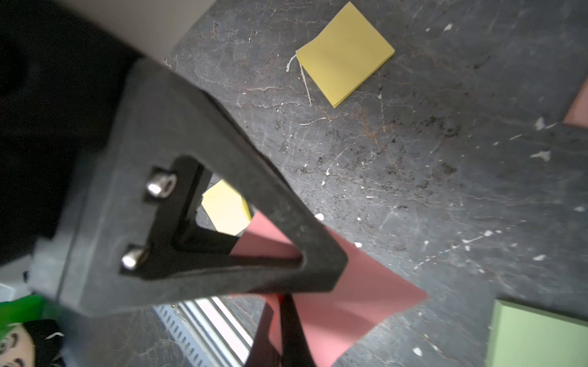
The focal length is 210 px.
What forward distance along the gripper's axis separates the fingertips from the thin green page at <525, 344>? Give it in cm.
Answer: 3.9 cm
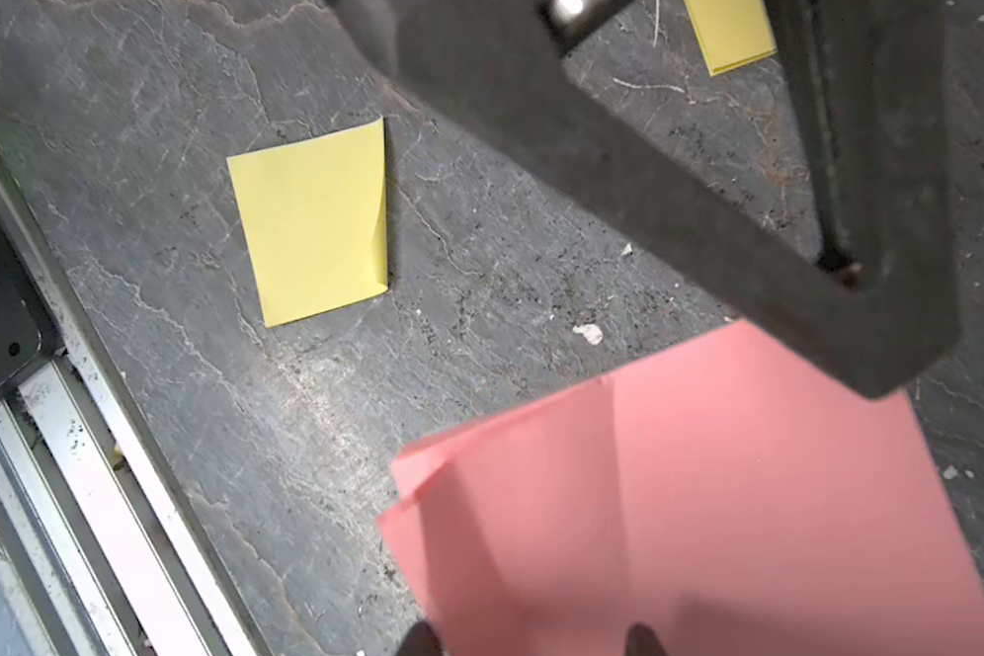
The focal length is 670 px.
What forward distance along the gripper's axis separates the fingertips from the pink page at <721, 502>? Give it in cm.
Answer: 1.0 cm
